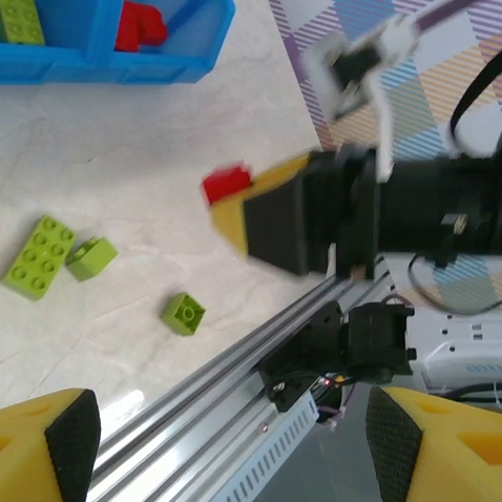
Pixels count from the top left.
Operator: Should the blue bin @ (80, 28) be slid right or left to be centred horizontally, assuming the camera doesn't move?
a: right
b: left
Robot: a
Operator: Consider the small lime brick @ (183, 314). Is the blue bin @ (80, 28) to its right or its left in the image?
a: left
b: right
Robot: a
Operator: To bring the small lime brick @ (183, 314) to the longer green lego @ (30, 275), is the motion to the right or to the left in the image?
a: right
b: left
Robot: b
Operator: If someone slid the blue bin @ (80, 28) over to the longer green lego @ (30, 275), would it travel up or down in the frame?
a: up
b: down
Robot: b
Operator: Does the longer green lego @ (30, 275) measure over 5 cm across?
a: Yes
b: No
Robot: b
